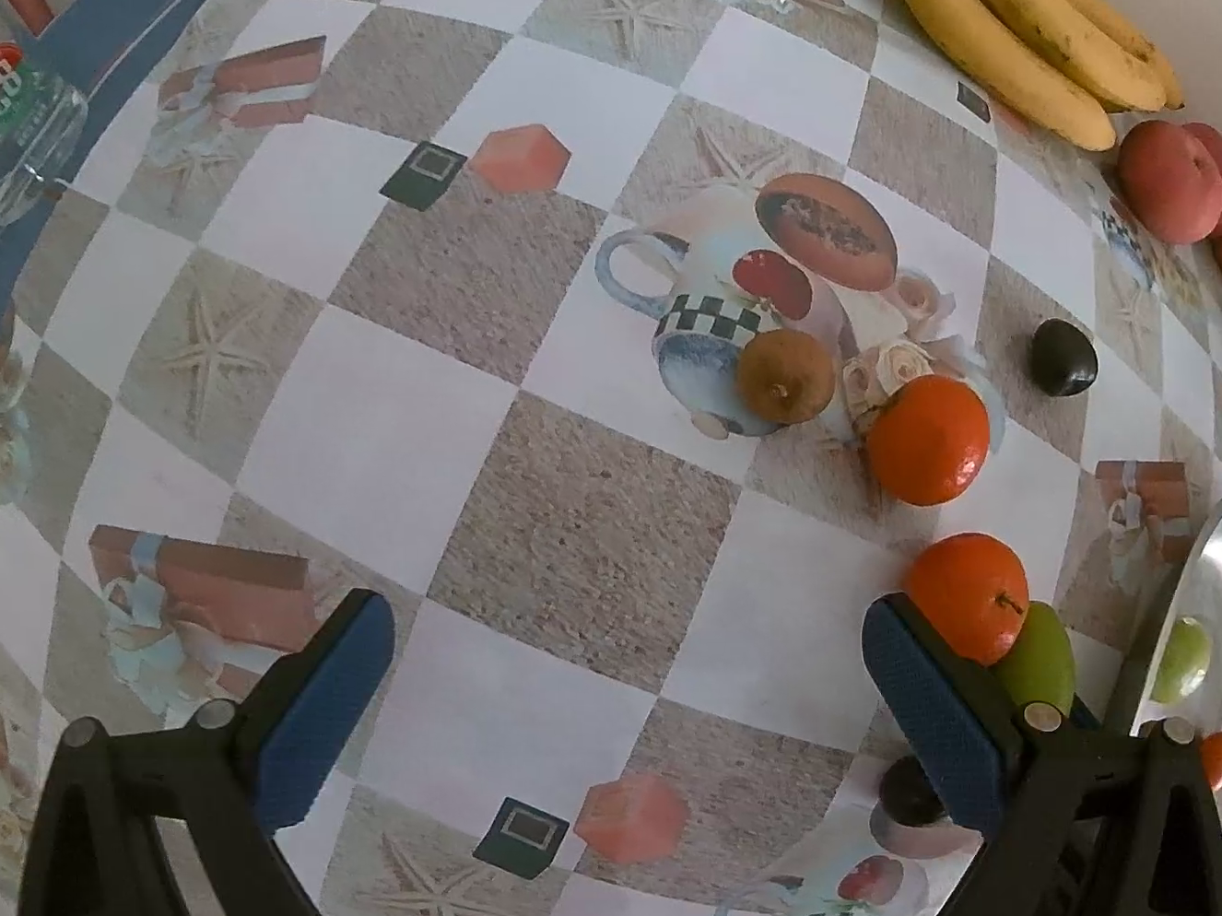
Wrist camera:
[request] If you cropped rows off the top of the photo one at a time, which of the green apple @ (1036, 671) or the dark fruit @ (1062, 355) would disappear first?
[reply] The dark fruit
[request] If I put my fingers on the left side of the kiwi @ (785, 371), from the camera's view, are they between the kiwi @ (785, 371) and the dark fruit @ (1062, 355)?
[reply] No
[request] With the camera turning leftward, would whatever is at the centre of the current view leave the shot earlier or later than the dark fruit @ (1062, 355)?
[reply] Later
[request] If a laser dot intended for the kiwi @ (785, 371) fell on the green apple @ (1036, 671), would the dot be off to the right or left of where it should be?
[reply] Right
